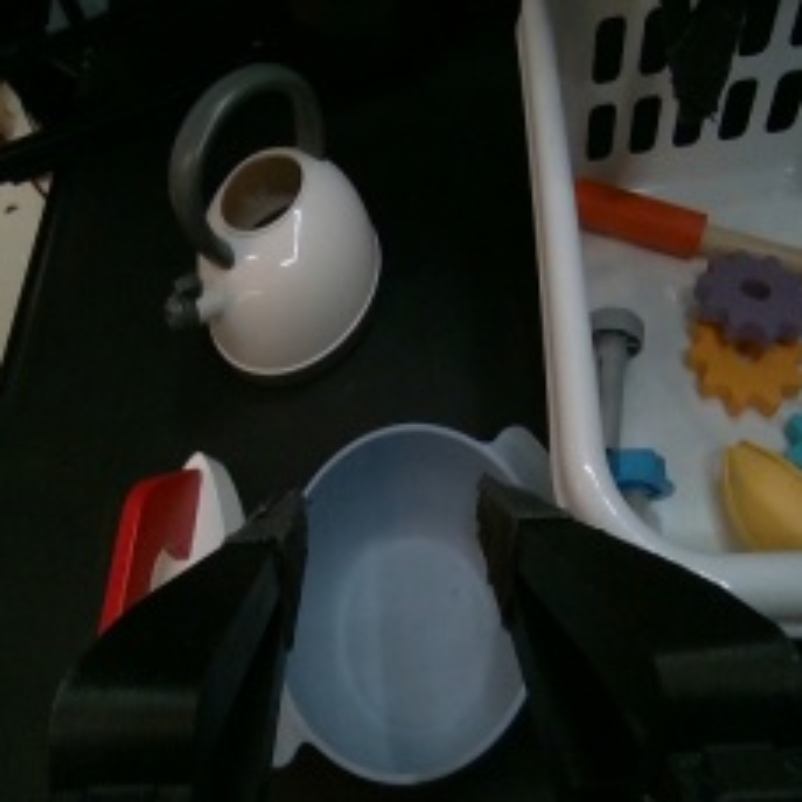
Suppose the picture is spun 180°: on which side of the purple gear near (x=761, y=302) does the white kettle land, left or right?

Right

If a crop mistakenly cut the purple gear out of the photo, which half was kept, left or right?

Left

